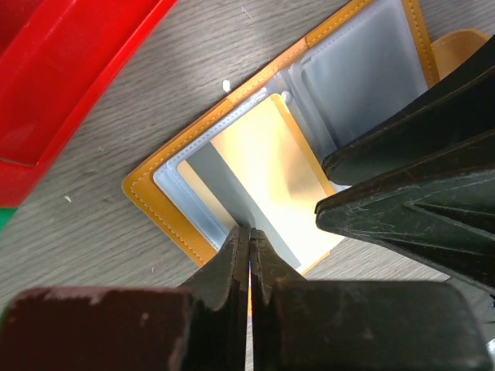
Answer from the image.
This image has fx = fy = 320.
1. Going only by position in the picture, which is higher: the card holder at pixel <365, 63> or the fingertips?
the card holder at pixel <365, 63>
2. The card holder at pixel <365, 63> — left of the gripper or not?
no
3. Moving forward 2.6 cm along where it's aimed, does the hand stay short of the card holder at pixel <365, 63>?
yes
